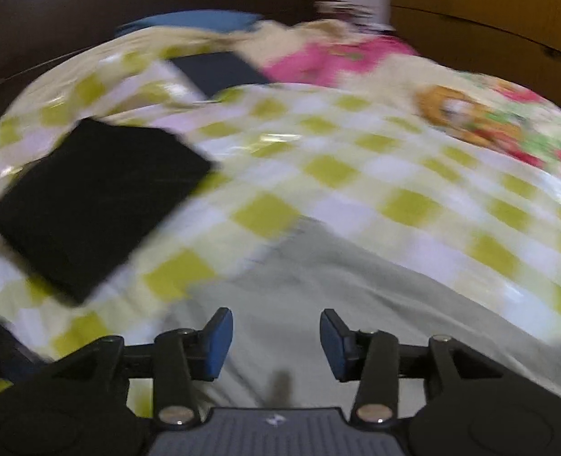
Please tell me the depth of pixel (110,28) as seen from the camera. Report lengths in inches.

Depth: 27.8 in.

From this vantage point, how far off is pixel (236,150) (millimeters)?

Looks like 459 mm.

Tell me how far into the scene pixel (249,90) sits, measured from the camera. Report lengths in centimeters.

It's 62.7 cm away.

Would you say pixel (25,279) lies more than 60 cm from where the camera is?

No

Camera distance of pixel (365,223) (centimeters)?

33.9 cm from the camera.

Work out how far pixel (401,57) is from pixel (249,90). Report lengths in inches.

Somewhere around 22.8 in.

